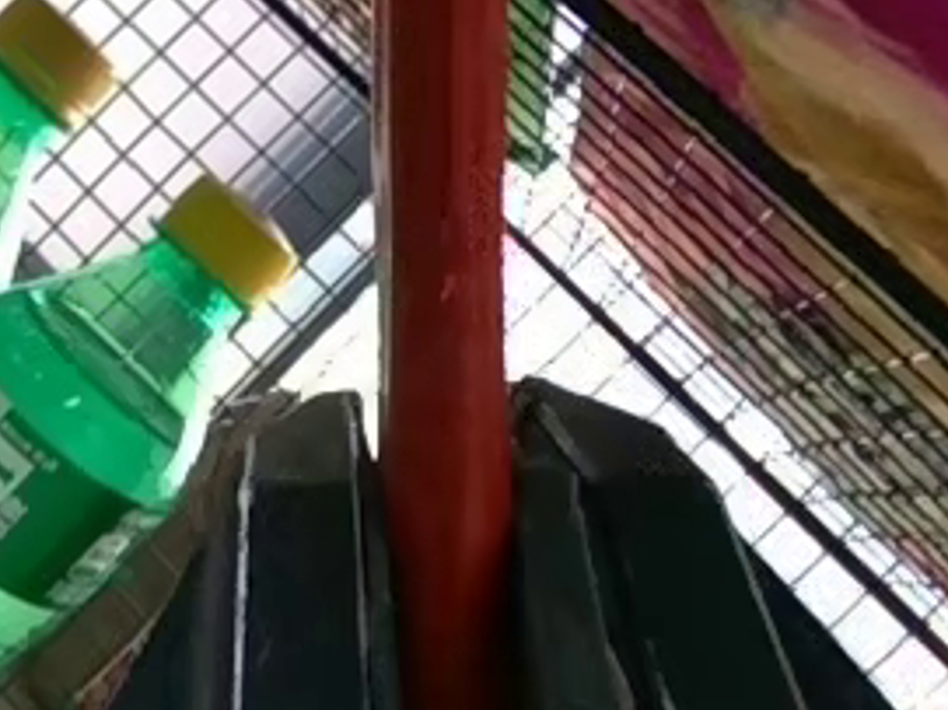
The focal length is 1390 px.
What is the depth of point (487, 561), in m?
0.07
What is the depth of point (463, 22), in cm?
7.9
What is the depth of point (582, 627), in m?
0.07
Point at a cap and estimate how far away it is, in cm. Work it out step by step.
Pixel: (40, 47)
Edges: (0, 11), (100, 105)
Size in the image = √((100 - 0)² + (105 - 11)²) = 137 px
Physical size ≈ 3.1 cm
Depth = focal length × physical size / size in the image = 1390 × 3.1 / 137 = 31.5 cm
